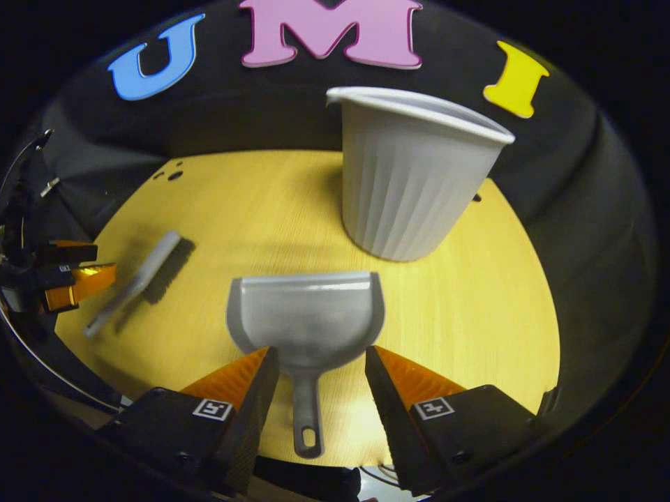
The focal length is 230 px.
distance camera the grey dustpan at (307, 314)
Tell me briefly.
The range from the camera to the grey dustpan at (307, 314) is 10 in.
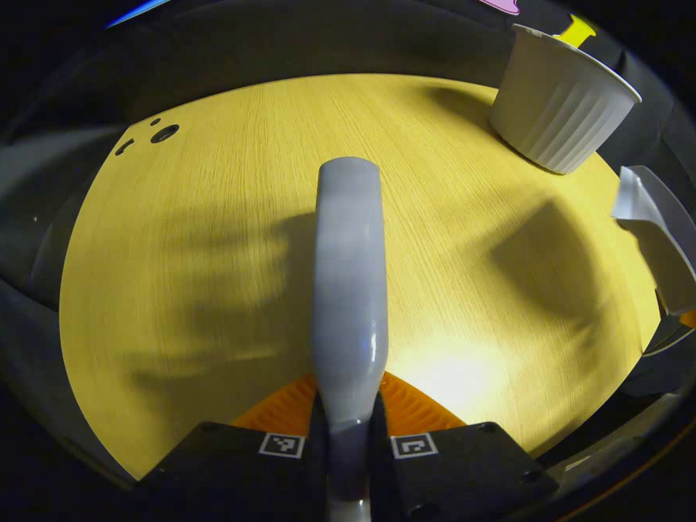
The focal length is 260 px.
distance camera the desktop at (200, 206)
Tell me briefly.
The range from the camera to the desktop at (200, 206) is 8 in.
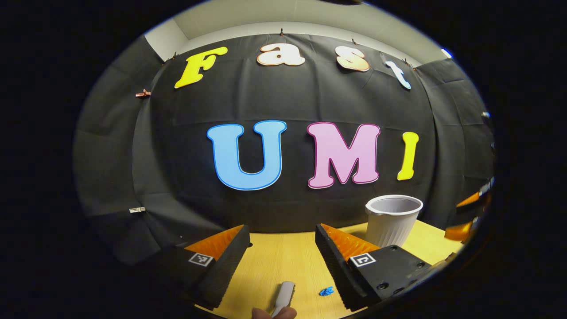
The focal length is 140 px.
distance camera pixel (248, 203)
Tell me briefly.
The range from the camera to pixel (248, 203) is 25 in.
